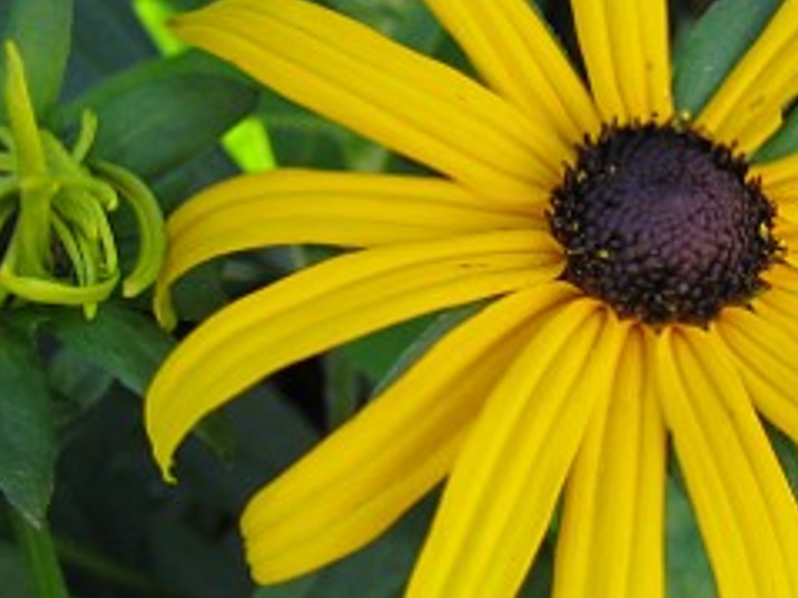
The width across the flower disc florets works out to 1.6 centimeters.
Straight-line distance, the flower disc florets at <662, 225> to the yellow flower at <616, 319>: 0.8 centimeters.
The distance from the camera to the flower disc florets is 23.3 centimeters.
